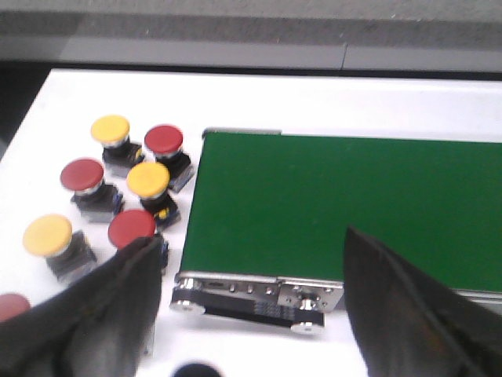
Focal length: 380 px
Operator: If the photo is revealed on screen with a downward wipe, which of the yellow button near (48, 235) or the red button near (82, 174) shows up first?
Robot: The red button
Operator: Cutting the print down the middle and keeping only the left piece, would you still have most of the red button near (82, 174)?
Robot: Yes
Operator: Is the right half of the image free of the red button near (82, 174)?
Robot: Yes
